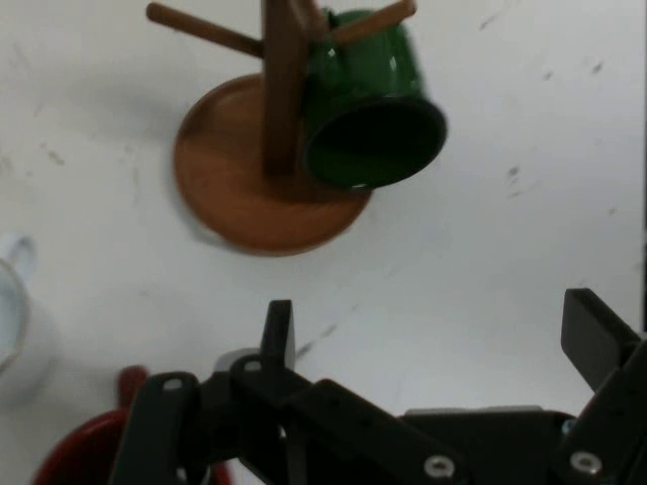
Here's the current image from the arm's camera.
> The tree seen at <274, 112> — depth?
~358 mm.
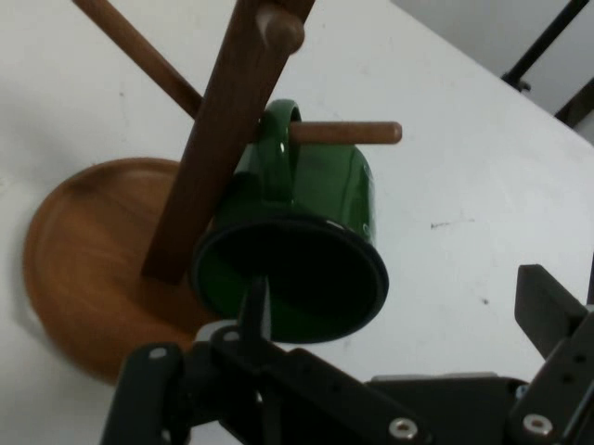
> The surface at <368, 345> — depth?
~373 mm.
